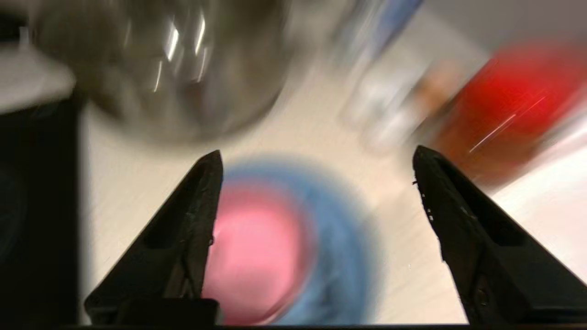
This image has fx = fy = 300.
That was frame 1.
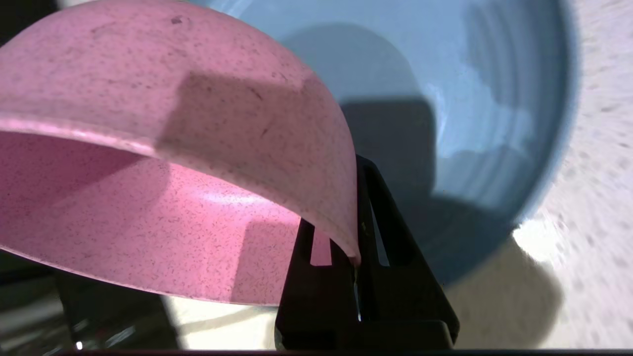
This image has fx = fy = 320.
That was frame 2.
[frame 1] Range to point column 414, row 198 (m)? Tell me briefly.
Point column 414, row 198 sits about 0.303 m away.
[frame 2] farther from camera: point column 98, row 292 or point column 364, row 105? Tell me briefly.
That's point column 98, row 292.
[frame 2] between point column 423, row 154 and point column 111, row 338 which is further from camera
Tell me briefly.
Point column 111, row 338 is further.
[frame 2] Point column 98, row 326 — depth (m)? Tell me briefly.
Maybe 0.219 m.
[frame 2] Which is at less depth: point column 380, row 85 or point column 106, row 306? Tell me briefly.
Point column 380, row 85, I think.
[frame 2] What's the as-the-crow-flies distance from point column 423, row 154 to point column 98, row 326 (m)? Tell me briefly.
The distance is about 0.240 m.
